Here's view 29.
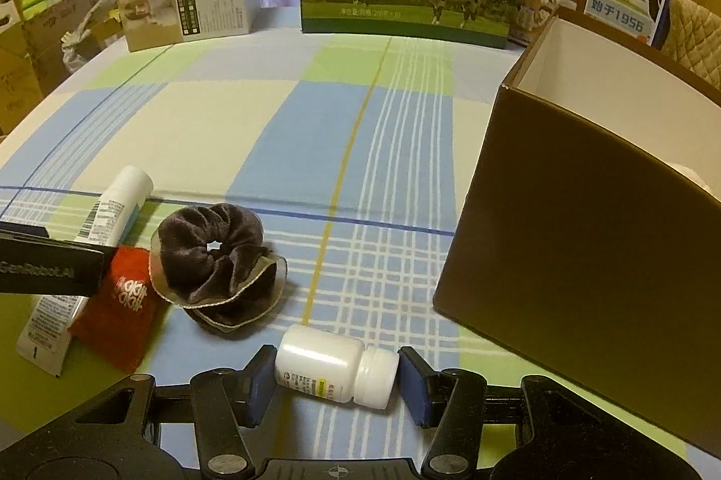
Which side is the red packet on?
left
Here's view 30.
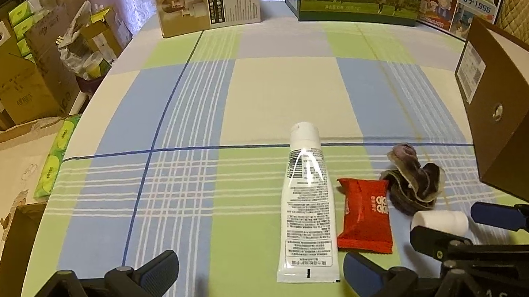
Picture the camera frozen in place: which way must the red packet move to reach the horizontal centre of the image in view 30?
left
